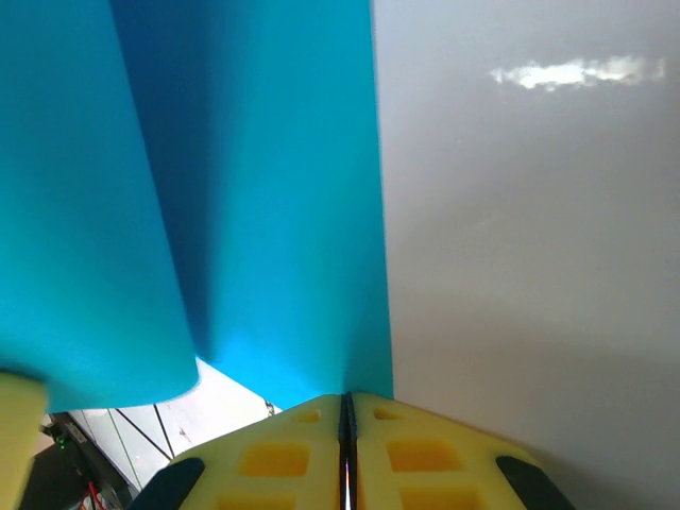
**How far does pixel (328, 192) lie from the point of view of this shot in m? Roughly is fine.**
approximately 0.08 meters

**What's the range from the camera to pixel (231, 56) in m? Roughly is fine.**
approximately 0.08 meters

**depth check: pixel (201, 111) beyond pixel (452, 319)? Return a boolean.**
true

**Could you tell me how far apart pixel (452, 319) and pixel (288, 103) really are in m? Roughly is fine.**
approximately 0.05 meters

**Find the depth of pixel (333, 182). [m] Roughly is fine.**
approximately 0.07 meters

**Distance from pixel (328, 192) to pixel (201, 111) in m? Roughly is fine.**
approximately 0.04 meters

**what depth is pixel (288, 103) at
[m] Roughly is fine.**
approximately 0.07 meters

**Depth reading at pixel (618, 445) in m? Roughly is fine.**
approximately 0.06 meters

